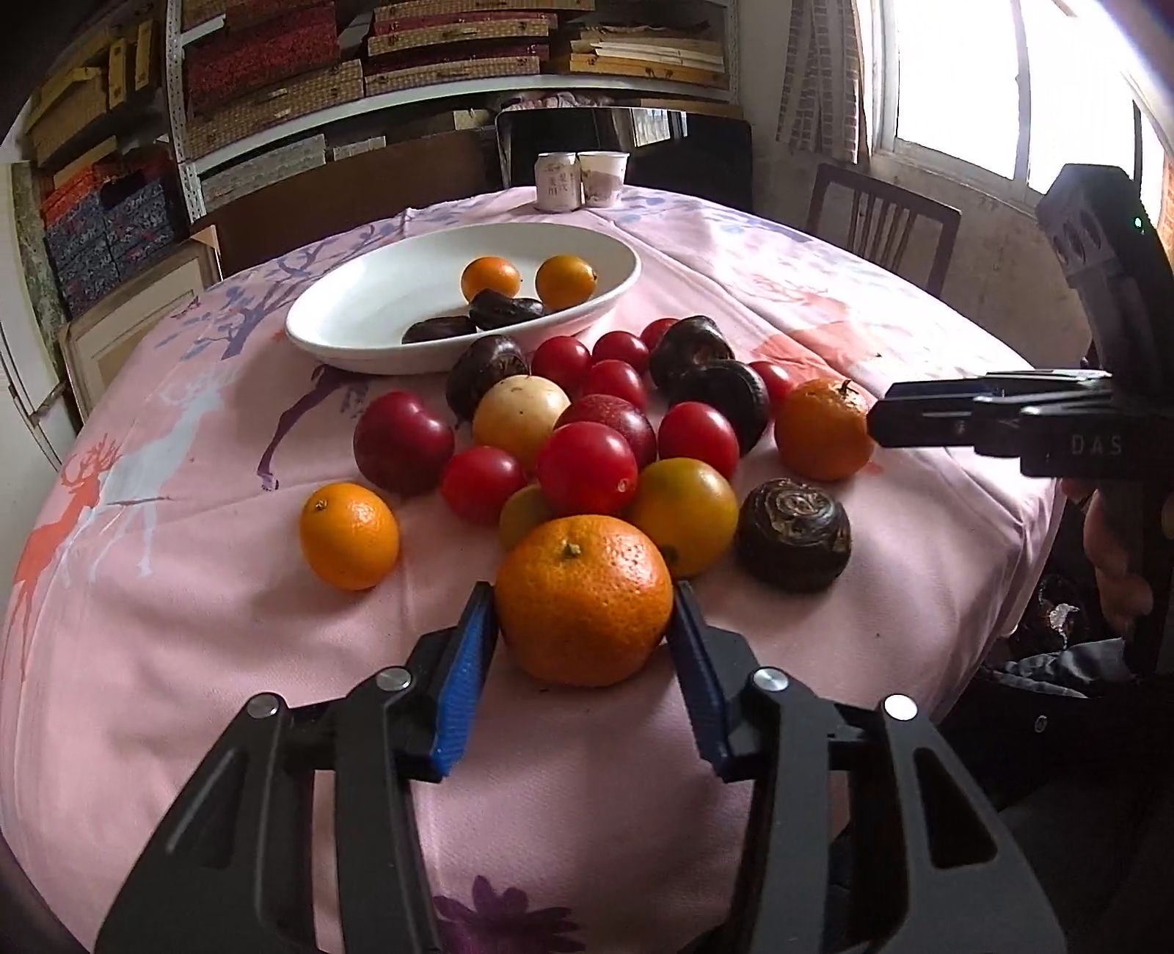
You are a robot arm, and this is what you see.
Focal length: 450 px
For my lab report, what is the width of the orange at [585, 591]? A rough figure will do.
about 42 mm
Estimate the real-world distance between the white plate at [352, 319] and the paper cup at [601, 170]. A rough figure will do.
about 443 mm
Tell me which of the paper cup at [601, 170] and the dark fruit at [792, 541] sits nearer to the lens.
the dark fruit
